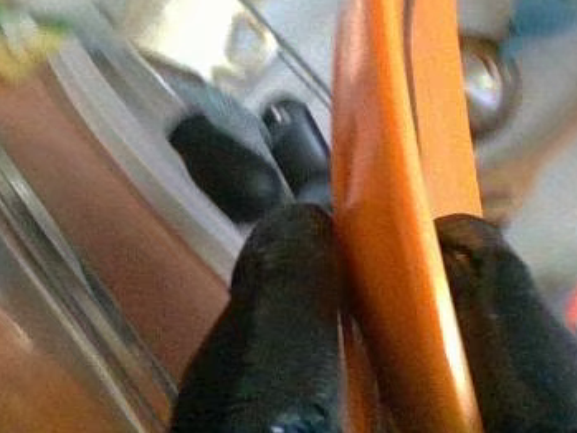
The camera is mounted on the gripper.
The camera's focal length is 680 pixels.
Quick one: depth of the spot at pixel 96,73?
16.5 inches
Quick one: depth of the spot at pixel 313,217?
3.3 inches
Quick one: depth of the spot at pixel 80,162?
13.5 inches
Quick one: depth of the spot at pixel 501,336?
2.5 inches
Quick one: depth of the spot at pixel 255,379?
2.4 inches
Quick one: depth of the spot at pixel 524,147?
33.0 inches
